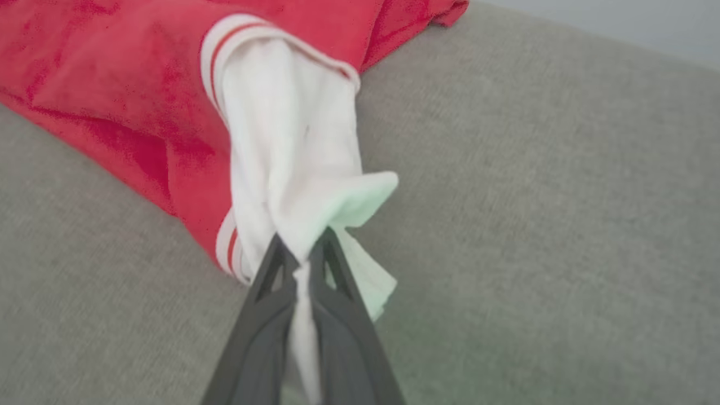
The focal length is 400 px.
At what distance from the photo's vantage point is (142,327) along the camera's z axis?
164mm

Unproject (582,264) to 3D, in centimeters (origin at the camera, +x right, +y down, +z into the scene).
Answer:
(9.4, 2.6, 18.6)

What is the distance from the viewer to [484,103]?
23.3 cm

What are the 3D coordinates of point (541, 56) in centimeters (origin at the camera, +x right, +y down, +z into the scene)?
(10.9, -8.9, 26.0)

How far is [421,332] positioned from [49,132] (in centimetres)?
22.9

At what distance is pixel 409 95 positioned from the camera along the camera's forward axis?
0.763ft

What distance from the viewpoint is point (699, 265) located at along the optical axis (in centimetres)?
19.1

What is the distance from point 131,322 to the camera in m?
0.17

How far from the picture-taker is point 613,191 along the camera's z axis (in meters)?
0.21

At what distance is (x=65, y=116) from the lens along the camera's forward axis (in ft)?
0.66

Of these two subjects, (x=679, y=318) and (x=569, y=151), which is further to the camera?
(x=569, y=151)

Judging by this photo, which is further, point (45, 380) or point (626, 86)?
point (626, 86)

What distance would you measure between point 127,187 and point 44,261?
0.06 m

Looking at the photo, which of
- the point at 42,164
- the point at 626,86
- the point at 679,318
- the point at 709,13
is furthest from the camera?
the point at 709,13

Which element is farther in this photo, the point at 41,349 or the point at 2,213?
the point at 2,213

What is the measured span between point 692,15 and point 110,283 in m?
0.50

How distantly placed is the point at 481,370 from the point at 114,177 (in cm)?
19.7

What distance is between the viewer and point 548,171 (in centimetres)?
21.1

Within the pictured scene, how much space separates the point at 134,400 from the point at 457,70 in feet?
0.78

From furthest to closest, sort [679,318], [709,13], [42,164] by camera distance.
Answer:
[709,13], [42,164], [679,318]

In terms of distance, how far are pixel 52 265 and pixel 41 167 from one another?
64mm

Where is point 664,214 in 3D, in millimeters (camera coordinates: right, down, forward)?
(138, 6, 203)

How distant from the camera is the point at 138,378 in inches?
6.12
